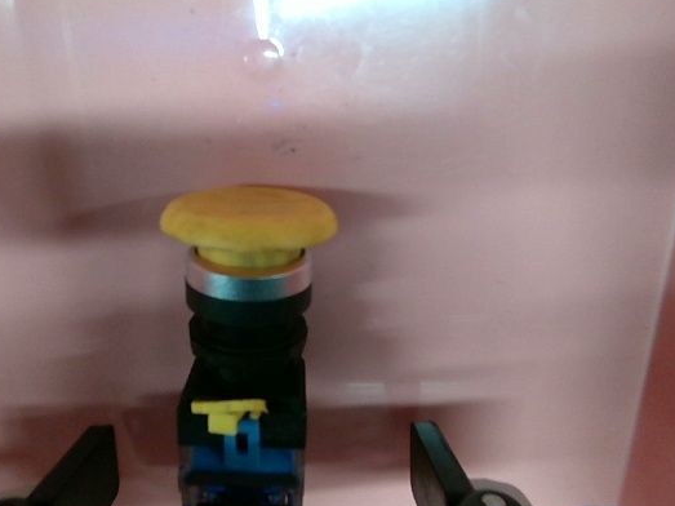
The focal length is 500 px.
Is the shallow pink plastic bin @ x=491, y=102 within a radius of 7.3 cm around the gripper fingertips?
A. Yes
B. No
B. No

